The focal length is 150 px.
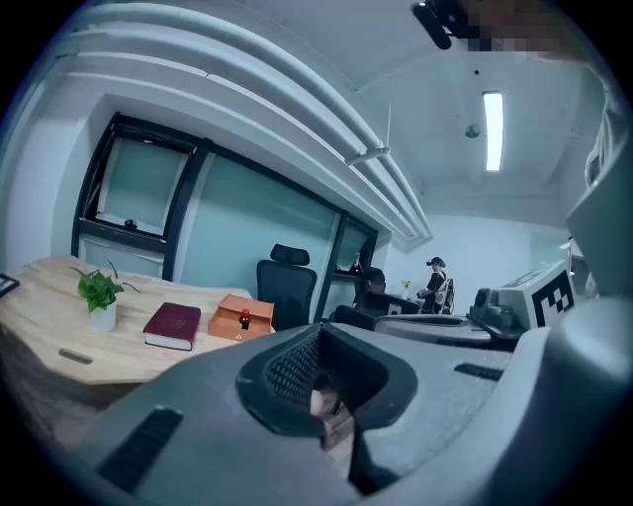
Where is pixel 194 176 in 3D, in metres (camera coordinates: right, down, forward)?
(-0.923, -0.565, 0.862)

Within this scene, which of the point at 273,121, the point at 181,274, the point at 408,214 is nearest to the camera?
the point at 273,121

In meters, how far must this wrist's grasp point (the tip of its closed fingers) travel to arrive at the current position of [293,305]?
1.15

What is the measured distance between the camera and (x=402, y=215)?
7.040ft

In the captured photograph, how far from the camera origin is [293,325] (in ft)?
3.65

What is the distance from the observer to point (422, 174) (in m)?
2.33

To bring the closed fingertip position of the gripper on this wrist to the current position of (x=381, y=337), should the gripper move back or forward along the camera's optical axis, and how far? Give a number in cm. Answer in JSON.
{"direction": "back", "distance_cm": 2.8}

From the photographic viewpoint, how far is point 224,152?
3.229 feet

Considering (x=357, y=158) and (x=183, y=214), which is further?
(x=357, y=158)

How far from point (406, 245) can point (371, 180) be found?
207.6 centimetres

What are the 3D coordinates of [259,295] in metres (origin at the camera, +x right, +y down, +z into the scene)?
(-0.440, 0.333, 1.070)

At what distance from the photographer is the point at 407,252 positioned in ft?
9.34

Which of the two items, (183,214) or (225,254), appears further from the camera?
(225,254)

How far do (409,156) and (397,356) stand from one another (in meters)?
2.97

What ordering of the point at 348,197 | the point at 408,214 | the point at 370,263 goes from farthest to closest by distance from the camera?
the point at 370,263 → the point at 408,214 → the point at 348,197

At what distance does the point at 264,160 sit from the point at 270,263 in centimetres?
87.9

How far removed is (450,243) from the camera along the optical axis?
224.6 centimetres

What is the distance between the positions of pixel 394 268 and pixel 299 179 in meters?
2.30

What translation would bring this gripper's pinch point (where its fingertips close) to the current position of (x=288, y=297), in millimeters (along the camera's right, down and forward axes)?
(-245, 326, 1061)

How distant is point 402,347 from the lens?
0.06m

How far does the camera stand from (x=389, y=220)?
2267mm

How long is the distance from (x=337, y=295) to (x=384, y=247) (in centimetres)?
109.4

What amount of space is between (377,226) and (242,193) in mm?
1934

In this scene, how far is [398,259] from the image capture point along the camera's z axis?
106.50 inches

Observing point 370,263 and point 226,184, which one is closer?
point 226,184

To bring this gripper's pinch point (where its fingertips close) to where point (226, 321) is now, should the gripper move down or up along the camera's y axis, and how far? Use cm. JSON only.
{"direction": "down", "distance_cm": 25.1}

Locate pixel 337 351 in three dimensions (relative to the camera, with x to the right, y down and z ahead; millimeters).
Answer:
(14, 67, 88)
